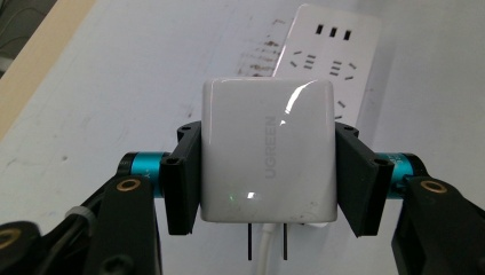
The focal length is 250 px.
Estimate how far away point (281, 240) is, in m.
0.221
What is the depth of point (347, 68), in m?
0.236
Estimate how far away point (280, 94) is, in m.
0.087
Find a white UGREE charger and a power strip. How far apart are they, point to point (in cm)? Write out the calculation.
White UGREE charger: pixel (268, 123), depth: about 8.8 cm
Power strip: pixel (331, 44), depth: about 24.6 cm
Gap across the image: about 11.8 cm
Depth gap = 24.6 - 8.8 = 15.8 cm
Total distance = sqrt(gap across the image^2 + depth gap^2) = sqrt(11.8^2 + 15.8^2) = 19.7 cm
